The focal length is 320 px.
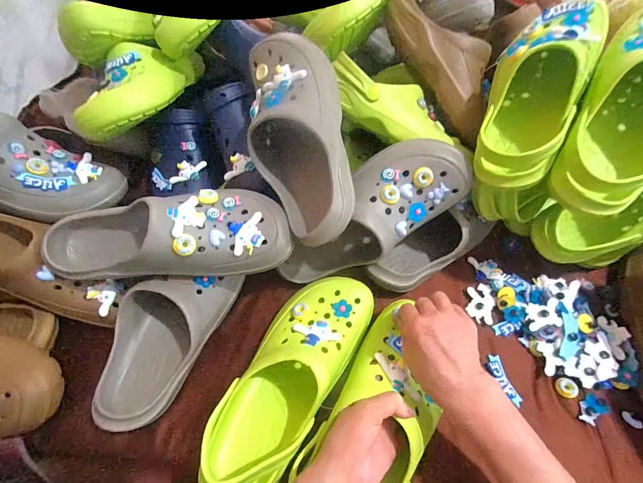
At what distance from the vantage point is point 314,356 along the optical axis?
358 millimetres

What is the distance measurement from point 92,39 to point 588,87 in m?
0.686

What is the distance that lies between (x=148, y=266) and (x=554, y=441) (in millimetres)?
535

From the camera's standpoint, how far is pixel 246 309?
0.474 m

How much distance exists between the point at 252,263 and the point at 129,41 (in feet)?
1.399

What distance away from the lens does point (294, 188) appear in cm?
43.4

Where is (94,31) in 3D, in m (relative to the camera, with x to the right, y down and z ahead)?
(-0.330, -0.305, 0.469)

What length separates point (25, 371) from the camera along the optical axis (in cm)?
34.7

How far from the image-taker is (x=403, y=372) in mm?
360

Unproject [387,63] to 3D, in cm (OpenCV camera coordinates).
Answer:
(12.4, -33.5, 60.9)

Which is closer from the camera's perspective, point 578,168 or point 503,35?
point 578,168

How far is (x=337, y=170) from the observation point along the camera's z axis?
1.212 feet

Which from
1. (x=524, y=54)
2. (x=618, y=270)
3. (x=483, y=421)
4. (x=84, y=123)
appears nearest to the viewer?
(x=483, y=421)

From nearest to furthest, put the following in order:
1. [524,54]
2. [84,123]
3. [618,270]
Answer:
[524,54], [84,123], [618,270]

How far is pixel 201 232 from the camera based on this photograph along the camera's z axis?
37.6 cm

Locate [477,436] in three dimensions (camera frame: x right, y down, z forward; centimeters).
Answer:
(13.9, 17.3, 28.6)

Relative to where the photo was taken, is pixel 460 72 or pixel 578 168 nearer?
pixel 578 168

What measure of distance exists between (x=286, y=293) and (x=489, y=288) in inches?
12.26

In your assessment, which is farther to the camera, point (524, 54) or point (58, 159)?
point (58, 159)

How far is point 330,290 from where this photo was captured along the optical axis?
1.429 feet

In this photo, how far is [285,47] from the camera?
0.418m

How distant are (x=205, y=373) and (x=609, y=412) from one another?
511 mm

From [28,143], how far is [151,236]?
29.9 cm
